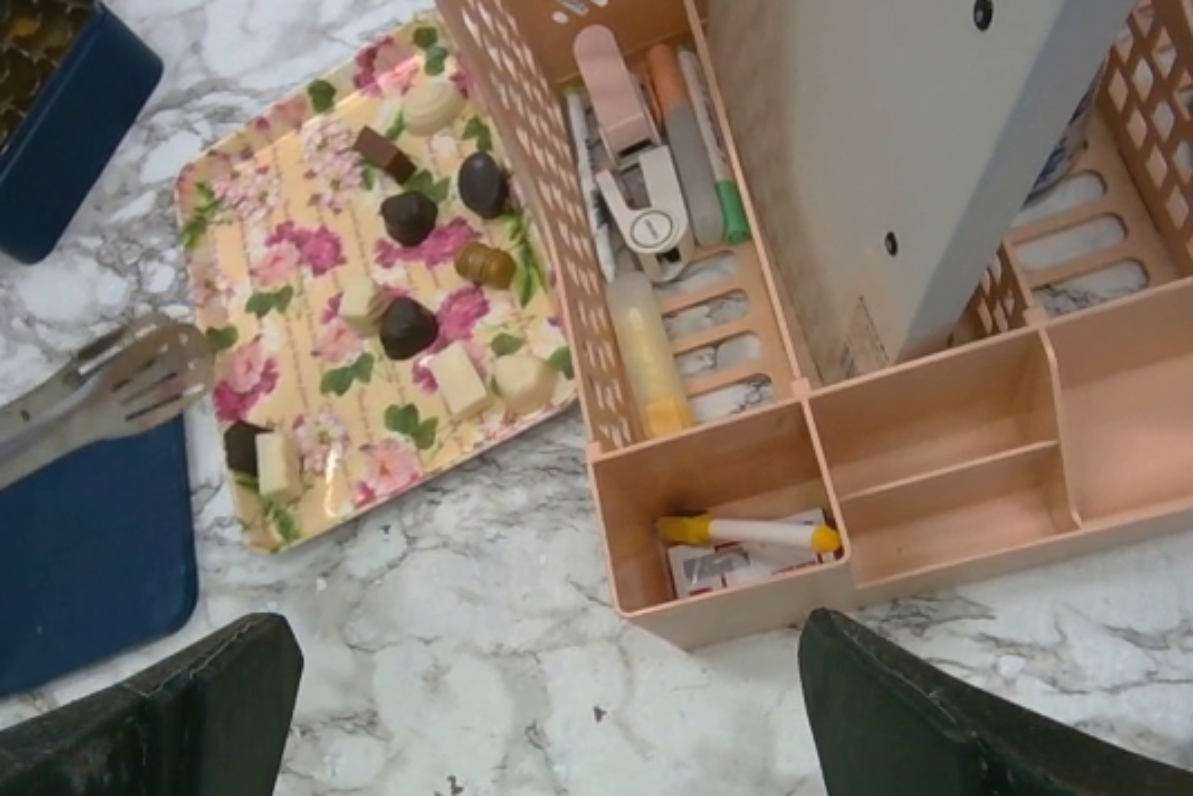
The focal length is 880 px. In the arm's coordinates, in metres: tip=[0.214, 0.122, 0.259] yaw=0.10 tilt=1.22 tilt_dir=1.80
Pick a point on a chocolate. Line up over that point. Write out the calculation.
Chocolate: pixel (405, 327)
Spot straight below the gripper: (767, 739)
Offset right in the picture ≈ -0.170 m
Offset up in the picture ≈ 0.218 m
Picture right, in the arm's axes = (cos(yaw), sin(yaw)) = (cos(0.10), sin(0.10)) = (0.995, 0.100)
Picture up, in the arm's axes = (-sin(yaw), cos(yaw)) = (-0.100, 0.995)
Move = offset right × picture right + offset up × picture up = -0.170 × (0.995, 0.100) + 0.218 × (-0.100, 0.995) = (-0.191, 0.200) m
Goal = tip + move = (0.214, 0.122) + (-0.191, 0.200) = (0.023, 0.322) m
Distance to move = √((-0.191)² + 0.200²) = 0.277 m
Lined up to begin with (within 0.02 m)? 0.277 ≥ 0.02, so no
